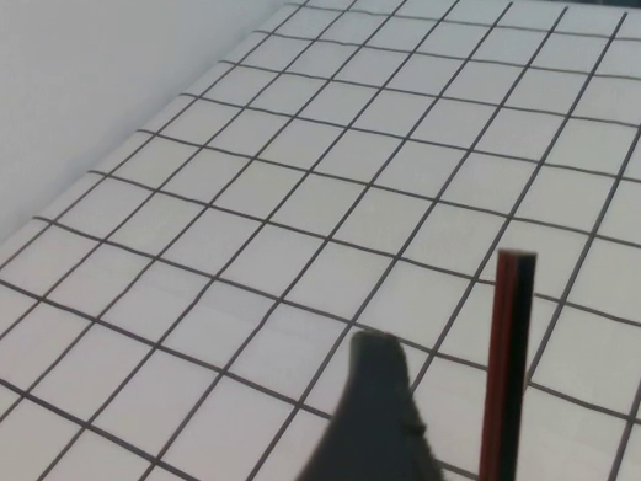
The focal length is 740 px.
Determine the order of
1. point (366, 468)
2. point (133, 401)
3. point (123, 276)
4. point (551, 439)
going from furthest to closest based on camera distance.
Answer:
point (123, 276) → point (133, 401) → point (551, 439) → point (366, 468)

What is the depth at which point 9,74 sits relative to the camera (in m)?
0.39

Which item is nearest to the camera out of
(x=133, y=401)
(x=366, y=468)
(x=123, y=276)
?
(x=366, y=468)

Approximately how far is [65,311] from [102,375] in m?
0.05

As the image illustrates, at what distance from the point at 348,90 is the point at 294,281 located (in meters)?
0.17

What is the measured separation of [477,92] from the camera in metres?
0.46

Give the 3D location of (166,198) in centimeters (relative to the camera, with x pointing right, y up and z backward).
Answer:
(-8.7, 2.4, -41.9)

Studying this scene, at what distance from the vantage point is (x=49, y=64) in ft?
1.35

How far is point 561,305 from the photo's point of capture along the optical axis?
0.32m

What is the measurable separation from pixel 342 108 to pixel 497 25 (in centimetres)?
13.9

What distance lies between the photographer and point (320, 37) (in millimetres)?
535

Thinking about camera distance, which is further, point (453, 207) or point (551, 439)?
point (453, 207)

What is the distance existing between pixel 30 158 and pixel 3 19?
0.08 meters

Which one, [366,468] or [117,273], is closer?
[366,468]

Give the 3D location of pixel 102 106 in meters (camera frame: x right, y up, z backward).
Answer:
(-0.134, 0.083, -0.454)

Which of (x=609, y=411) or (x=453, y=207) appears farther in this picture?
(x=453, y=207)

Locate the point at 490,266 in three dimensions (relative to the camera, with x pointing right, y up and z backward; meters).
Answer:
(0.078, -0.012, -0.347)

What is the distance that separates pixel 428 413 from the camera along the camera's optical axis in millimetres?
292

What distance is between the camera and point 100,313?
358 mm

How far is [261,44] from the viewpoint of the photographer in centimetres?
54.0

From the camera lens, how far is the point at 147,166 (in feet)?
1.45

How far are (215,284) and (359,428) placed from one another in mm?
288

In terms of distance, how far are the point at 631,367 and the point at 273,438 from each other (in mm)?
141
